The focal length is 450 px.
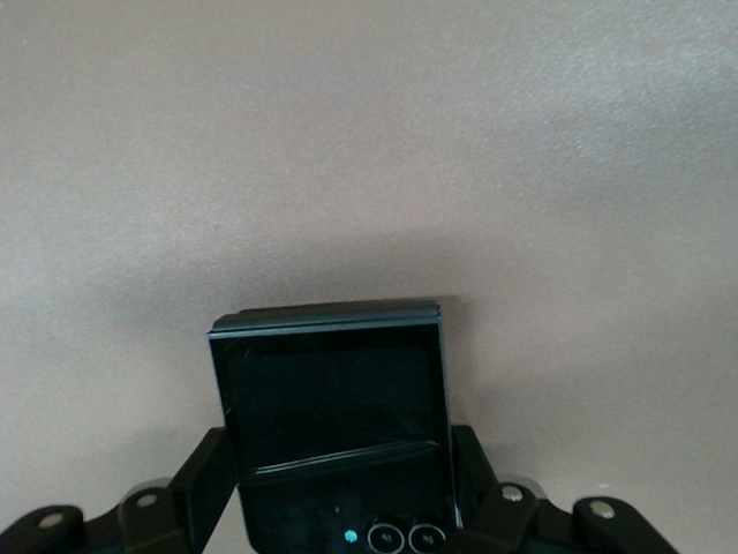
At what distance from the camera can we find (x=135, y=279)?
15.2 centimetres

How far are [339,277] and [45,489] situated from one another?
14.5 centimetres

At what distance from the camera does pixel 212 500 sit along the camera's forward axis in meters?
0.13

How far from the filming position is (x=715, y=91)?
120 millimetres

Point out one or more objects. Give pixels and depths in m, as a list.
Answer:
- phone [333, 427]: 0.128 m

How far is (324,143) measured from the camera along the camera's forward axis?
0.446 feet

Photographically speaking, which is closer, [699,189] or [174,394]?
[699,189]

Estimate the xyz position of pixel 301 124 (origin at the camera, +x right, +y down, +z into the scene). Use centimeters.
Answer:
(-2.1, -4.7, 13.6)

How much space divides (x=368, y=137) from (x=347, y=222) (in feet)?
0.09

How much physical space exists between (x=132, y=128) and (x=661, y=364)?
0.595 ft

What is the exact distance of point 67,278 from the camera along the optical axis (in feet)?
0.51

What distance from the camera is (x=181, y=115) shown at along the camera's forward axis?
0.14 meters

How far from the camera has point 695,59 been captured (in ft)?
0.39

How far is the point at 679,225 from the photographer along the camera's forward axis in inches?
4.97

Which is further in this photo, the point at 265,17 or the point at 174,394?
the point at 174,394

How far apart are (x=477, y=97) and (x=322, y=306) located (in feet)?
0.25

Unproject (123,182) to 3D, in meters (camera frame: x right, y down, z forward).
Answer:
(-0.082, -0.032, 0.147)
